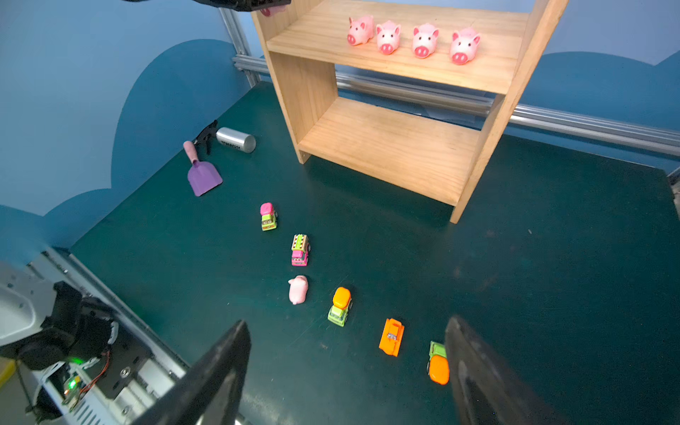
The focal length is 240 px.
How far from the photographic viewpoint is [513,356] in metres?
0.353

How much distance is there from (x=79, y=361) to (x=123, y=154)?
45.3 cm

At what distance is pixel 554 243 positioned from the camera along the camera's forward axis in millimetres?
439

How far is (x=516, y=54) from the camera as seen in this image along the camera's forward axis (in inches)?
11.74

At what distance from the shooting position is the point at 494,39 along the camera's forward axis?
32.6 cm

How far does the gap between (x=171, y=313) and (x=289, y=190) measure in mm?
318

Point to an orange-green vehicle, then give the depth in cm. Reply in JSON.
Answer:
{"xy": [437, 362], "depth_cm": 33.0}

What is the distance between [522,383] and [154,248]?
0.657 meters

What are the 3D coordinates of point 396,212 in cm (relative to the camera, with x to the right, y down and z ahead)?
(11.7, 3.6, 51.2)

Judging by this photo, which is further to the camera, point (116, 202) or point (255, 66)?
point (255, 66)

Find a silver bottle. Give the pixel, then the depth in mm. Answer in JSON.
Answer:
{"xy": [236, 140], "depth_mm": 644}

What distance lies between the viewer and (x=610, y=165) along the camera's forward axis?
0.519m

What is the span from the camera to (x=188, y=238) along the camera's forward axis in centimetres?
53.1

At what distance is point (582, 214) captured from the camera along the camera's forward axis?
46.4cm

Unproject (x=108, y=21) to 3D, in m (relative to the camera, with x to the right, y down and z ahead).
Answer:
(-0.525, -0.361, 0.532)

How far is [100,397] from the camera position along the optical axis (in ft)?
1.233

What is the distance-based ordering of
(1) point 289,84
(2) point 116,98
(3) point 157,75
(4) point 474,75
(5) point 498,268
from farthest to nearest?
(3) point 157,75
(2) point 116,98
(1) point 289,84
(5) point 498,268
(4) point 474,75

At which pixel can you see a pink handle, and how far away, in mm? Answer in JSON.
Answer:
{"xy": [191, 151], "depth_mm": 662}

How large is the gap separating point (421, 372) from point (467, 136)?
432 millimetres

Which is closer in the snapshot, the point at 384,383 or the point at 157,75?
the point at 384,383
